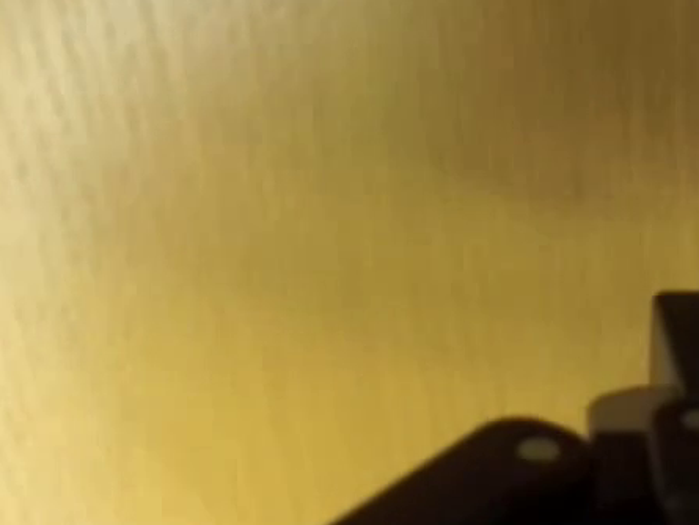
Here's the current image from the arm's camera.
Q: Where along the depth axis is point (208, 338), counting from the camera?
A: 253 mm
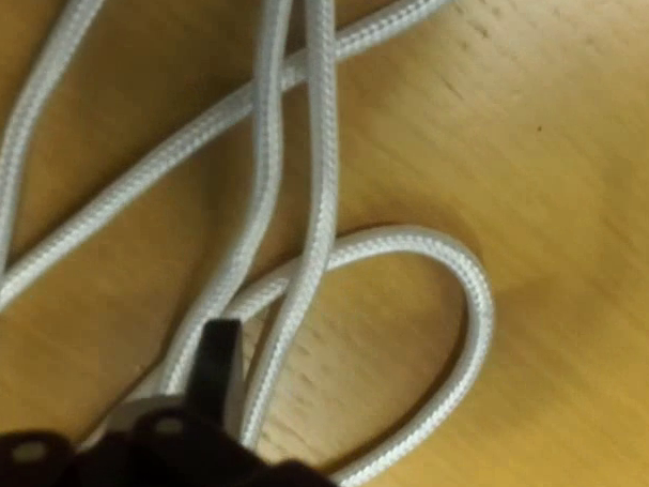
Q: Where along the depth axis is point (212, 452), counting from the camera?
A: 109 mm
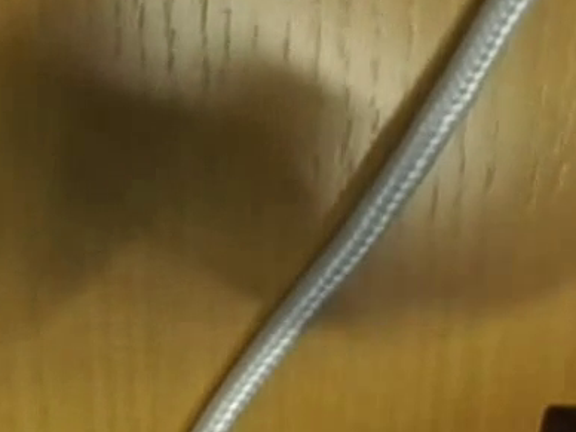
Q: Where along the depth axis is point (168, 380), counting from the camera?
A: 205 mm
